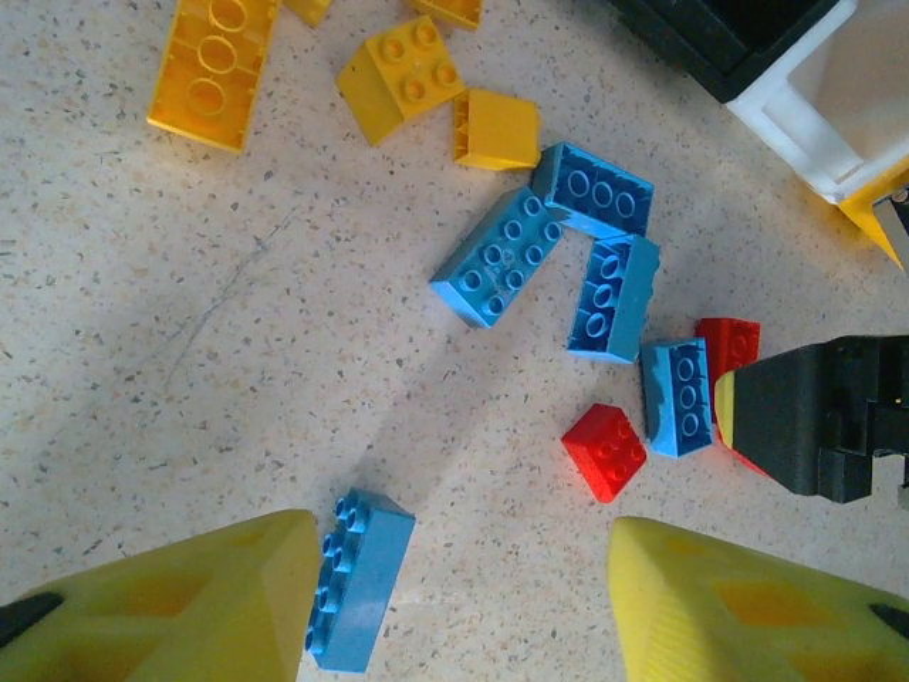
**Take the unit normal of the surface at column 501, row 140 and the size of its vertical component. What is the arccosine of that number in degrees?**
1°

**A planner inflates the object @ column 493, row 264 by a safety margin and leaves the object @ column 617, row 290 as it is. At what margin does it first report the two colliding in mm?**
38 millimetres

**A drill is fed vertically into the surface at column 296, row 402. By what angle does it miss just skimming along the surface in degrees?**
90°

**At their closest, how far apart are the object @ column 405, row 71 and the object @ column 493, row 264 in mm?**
52 millimetres

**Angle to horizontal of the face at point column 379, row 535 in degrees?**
3°

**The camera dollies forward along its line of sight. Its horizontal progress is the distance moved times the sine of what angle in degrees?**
28°

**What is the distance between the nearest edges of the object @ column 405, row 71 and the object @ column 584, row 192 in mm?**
63 millimetres

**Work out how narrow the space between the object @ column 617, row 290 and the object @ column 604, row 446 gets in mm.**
27 millimetres

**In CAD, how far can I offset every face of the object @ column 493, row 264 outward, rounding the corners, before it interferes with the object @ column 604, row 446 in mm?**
81 millimetres

